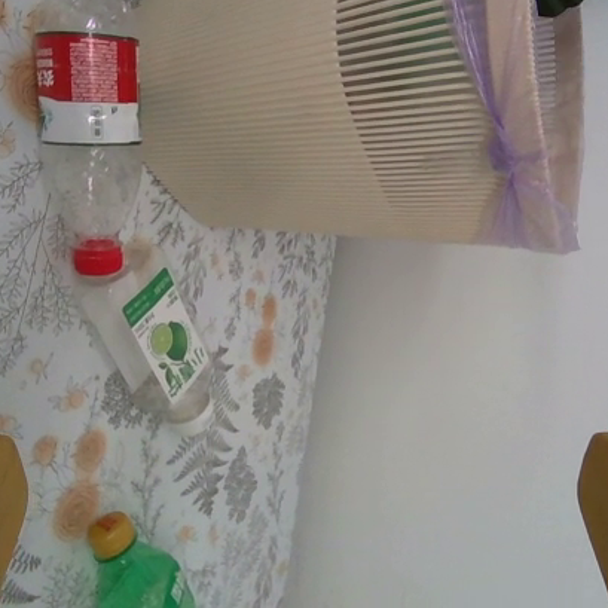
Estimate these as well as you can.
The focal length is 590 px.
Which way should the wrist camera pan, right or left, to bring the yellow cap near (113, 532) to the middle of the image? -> left
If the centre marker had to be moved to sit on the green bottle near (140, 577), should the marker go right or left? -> left
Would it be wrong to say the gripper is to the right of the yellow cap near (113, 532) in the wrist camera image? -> no
